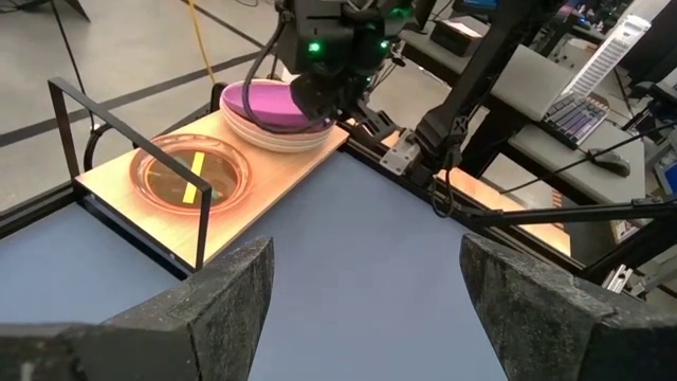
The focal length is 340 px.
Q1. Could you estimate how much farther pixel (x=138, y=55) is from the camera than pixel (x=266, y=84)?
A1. Roughly 145.6 cm.

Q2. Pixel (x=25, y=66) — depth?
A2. 175.8 cm.

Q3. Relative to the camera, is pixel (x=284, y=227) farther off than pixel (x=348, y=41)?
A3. yep

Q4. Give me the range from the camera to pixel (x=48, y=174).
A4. That's 138.4 cm.

